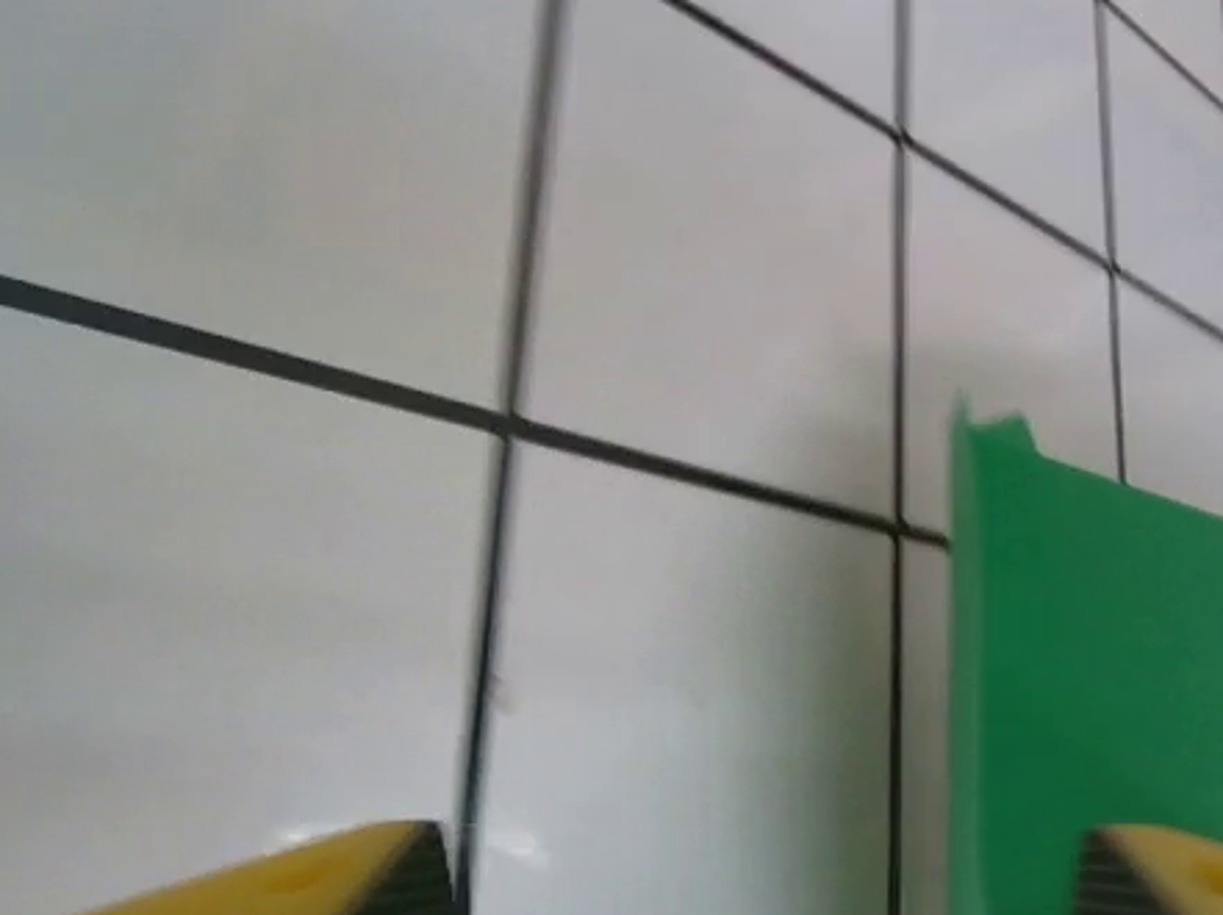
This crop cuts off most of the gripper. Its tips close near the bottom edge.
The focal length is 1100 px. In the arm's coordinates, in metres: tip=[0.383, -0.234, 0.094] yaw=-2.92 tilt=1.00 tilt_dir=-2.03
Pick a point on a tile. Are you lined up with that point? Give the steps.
Tile: pixel (228, 109)
Going straight down, the gripper lands at: (336, 827)
Gap right in the image ≈ -0.027 m
Gap up in the image ≈ 0.102 m
Image right, in the arm's axes = (cos(yaw), sin(yaw)) = (cos(-2.92), sin(-2.92)) = (-0.976, -0.220)
Image up, in the arm's axes = (-sin(yaw), cos(yaw)) = (0.220, -0.976)
Move = gap right × image right + gap up × image up = -0.027 × (-0.976, -0.220) + 0.102 × (0.220, -0.976) = (0.049, -0.094) m
Goal = tip + move = (0.383, -0.234) + (0.049, -0.094) = (0.432, -0.328) m
Distance to move = √(0.049² + (-0.094)²) = 0.106 m
Lined up (within 0.02 m)? 0.106 ≥ 0.02, so no
